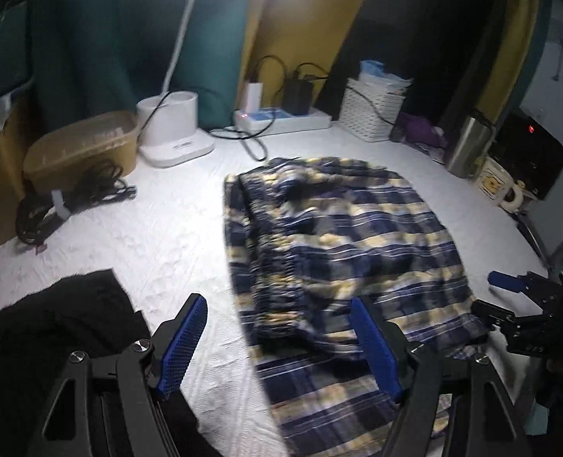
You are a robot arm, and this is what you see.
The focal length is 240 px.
The camera is separated from pixel (272, 156) by 0.33 m.
The camera is separated from pixel (446, 329) by 0.16 m.
The camera is separated from pixel (295, 72) by 0.36 m.
